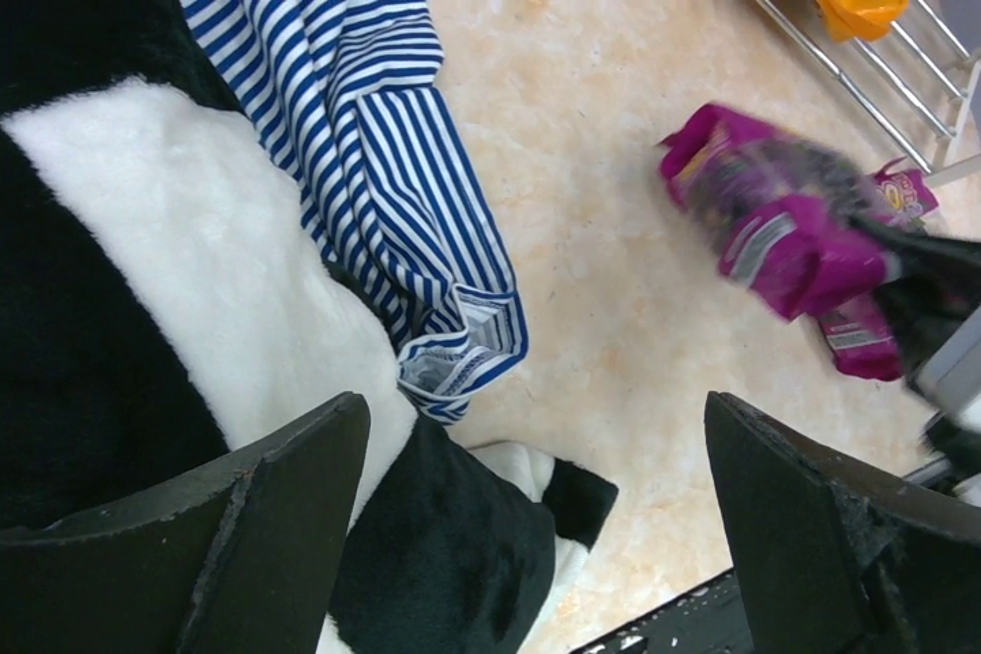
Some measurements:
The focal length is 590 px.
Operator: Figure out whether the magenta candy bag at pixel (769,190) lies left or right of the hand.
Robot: right
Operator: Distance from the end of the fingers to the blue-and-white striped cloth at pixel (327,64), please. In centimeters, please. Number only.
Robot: 29.0
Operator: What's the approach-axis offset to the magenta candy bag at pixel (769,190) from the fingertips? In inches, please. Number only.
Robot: 7.2
